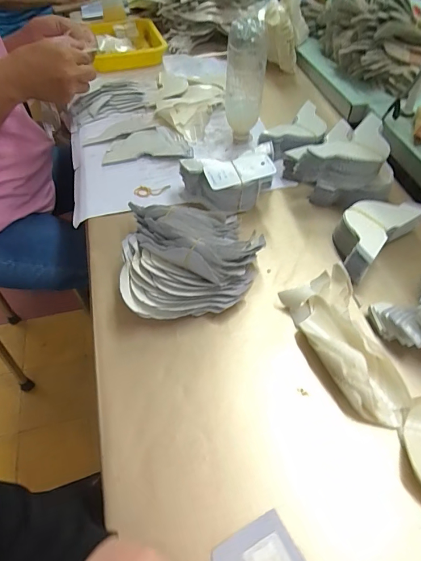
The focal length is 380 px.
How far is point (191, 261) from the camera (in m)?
0.460
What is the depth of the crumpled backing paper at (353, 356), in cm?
44.6
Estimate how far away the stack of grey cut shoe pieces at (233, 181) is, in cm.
58.9
